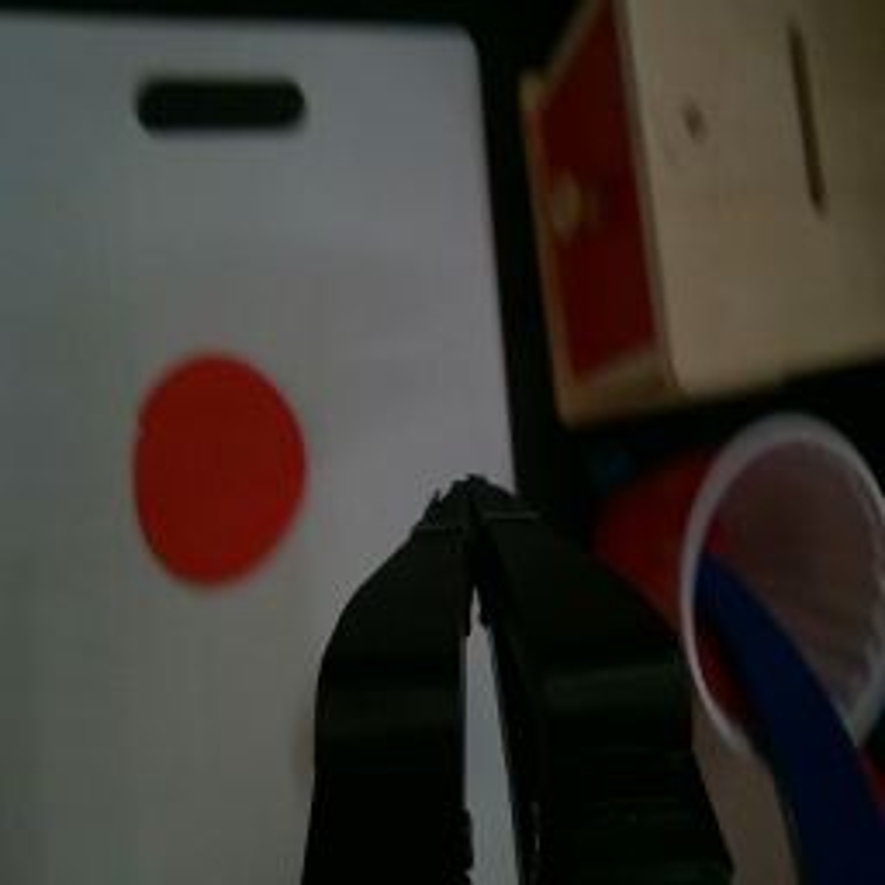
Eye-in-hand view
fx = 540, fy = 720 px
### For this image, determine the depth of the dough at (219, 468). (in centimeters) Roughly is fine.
26 centimeters

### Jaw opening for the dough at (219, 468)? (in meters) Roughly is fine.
0.08 meters

